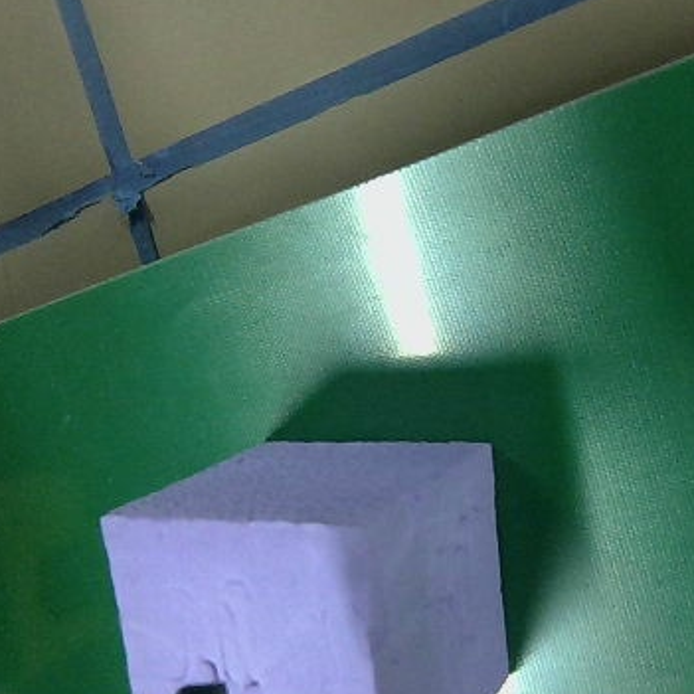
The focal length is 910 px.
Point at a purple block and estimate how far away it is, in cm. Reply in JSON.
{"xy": [325, 635], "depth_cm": 17.2}
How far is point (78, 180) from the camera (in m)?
0.329
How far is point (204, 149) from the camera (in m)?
0.306
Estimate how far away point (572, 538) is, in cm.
20.9
